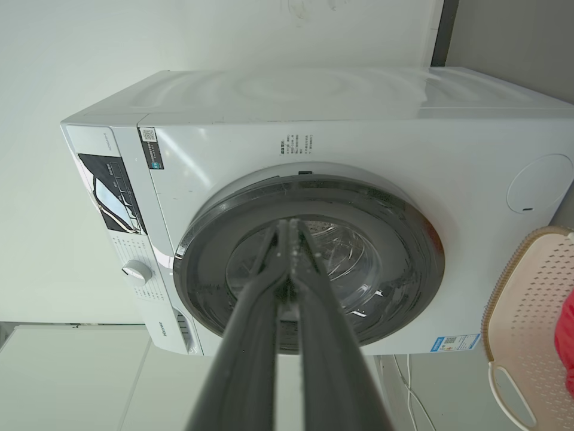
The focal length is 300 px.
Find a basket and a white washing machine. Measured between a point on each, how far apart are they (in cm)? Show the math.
Basket: at (558, 253), depth ~ 46.1 cm
White washing machine: at (422, 160), depth ~ 46.8 cm
Offset across the image ~ 27.0 cm
Depth offset = 46.8 - 46.1 = 0.7 cm
Total distance = sqrt(offset across the image**2 + depth offset**2) = sqrt(27.0**2 + 0.7**2) = 27.0 cm
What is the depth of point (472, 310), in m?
0.698
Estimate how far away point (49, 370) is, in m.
1.381
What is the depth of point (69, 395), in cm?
128.1
